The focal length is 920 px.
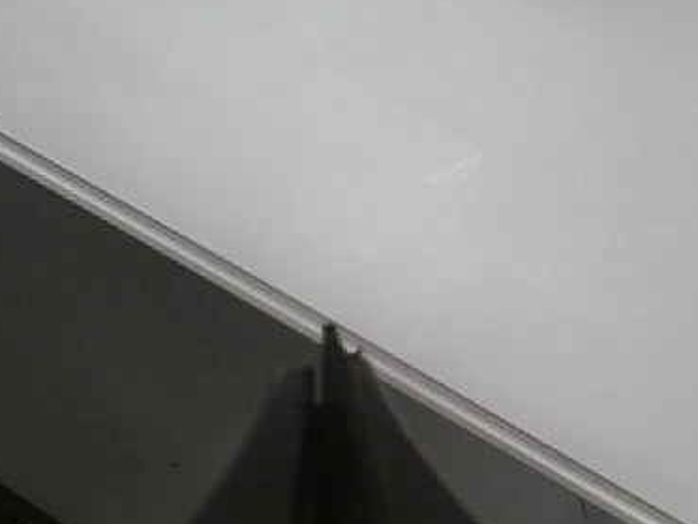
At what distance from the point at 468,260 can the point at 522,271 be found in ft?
0.080

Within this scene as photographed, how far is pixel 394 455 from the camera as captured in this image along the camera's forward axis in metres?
0.090

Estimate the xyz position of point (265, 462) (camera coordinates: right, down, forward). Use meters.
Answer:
(-0.008, 0.019, 0.089)

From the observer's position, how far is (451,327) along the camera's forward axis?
1.444 ft

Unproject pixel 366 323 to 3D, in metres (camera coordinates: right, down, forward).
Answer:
(0.009, 0.030, 0.458)

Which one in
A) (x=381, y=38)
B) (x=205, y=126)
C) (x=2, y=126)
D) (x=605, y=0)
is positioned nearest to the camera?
(x=605, y=0)

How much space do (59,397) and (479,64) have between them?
90.5cm

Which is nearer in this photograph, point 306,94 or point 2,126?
point 306,94

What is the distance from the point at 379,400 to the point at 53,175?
1.351 feet

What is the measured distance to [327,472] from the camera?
91mm

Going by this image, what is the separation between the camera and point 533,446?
1.501ft

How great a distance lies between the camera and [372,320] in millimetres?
455

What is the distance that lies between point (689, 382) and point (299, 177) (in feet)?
0.626

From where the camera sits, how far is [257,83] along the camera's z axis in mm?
407

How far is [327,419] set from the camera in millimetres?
98

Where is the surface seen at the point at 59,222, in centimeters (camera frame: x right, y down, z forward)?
(-37.6, -5.1, 118.8)

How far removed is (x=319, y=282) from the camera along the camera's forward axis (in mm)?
455

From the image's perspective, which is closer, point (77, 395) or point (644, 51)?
point (644, 51)

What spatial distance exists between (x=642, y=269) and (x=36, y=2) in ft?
0.984

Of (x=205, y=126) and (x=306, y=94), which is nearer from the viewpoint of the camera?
(x=306, y=94)

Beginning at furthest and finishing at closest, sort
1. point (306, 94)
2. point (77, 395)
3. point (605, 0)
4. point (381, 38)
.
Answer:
point (77, 395) > point (306, 94) > point (381, 38) > point (605, 0)

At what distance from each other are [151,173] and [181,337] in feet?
2.384

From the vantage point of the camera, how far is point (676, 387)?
412 mm
